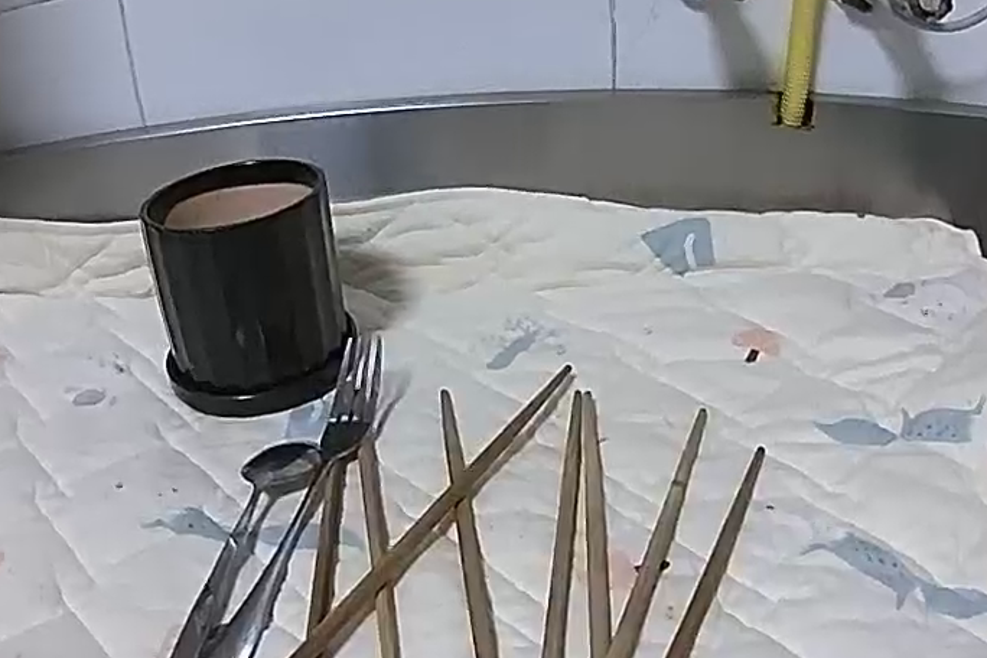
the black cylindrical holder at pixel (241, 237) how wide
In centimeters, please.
Best guess: 9.9cm.
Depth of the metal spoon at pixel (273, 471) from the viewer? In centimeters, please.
The depth is 42.9cm.
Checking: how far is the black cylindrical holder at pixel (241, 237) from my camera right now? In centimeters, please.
Looks like 42.0cm.
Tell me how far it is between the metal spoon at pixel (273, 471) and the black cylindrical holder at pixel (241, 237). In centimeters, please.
It's about 11.7cm.
